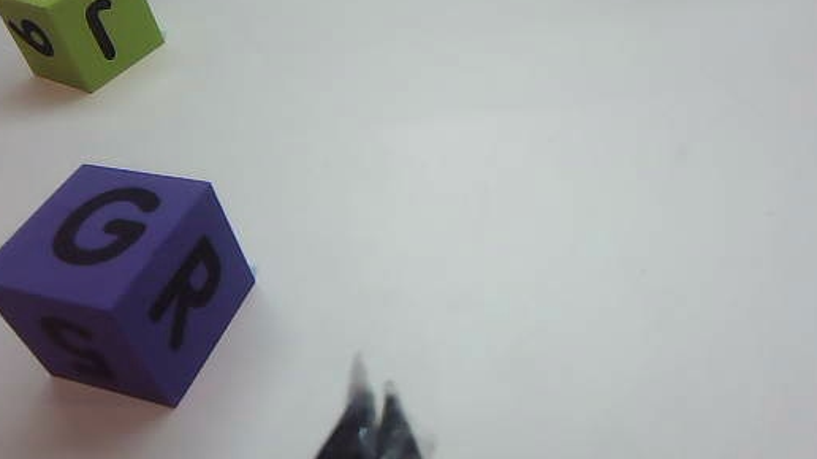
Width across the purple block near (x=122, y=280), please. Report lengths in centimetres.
7.9 centimetres.

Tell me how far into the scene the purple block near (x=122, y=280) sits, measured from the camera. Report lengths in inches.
8.0 inches.

